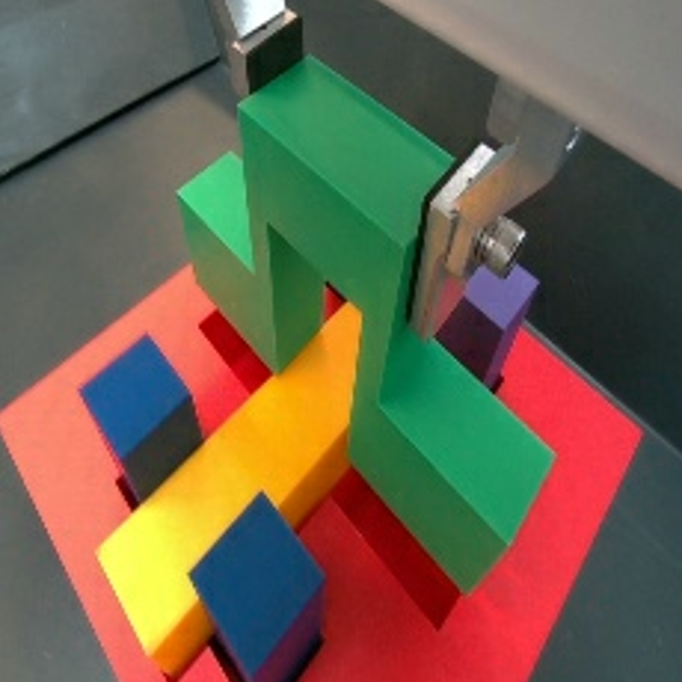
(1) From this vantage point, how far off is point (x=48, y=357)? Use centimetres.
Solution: about 29.7 cm
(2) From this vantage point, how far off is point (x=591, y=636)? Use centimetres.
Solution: about 24.5 cm
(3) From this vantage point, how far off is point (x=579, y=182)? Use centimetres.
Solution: about 28.6 cm
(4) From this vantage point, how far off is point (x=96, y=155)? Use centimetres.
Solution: about 39.5 cm
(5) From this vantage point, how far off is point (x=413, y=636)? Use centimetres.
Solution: about 18.7 cm
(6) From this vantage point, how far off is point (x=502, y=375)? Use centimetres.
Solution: about 25.0 cm
